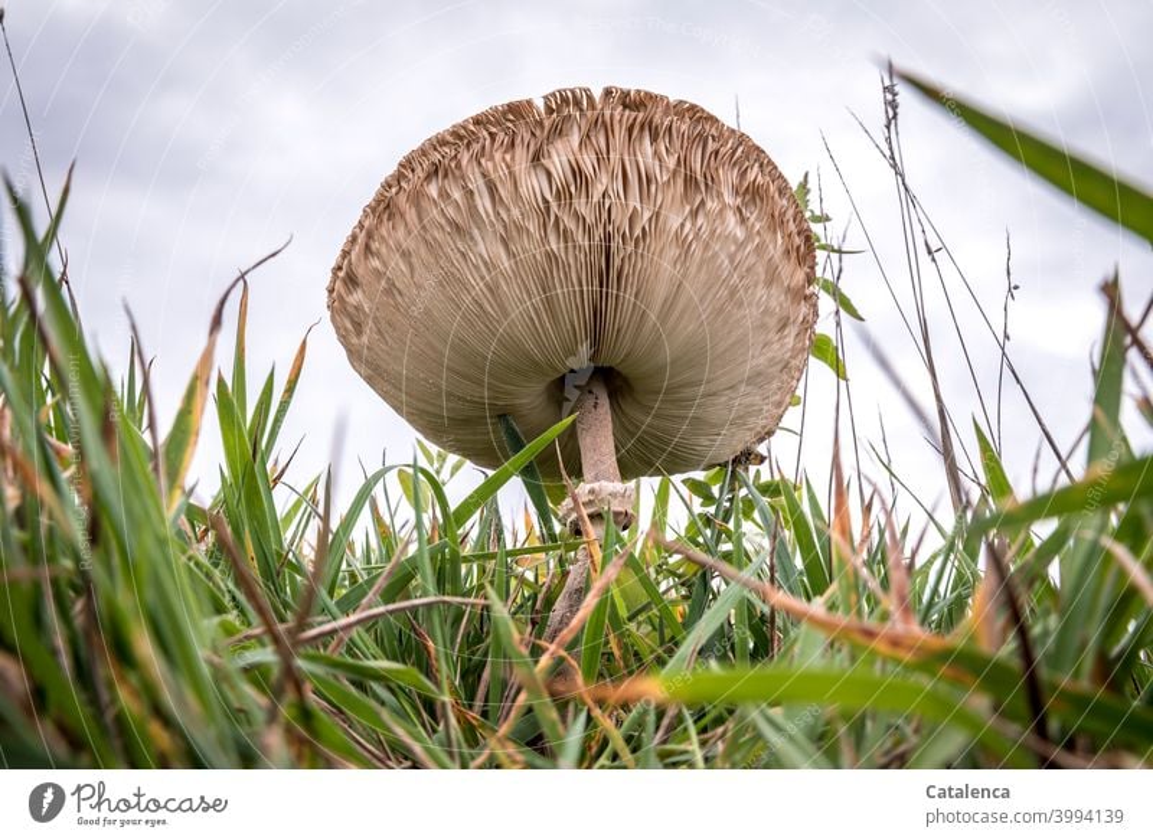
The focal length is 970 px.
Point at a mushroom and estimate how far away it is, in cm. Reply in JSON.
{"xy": [584, 287], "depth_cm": 33.9}
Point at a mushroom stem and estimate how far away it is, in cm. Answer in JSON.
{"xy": [591, 494], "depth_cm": 34.3}
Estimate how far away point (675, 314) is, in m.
0.345
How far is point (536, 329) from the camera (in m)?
0.351
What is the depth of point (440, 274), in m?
0.323
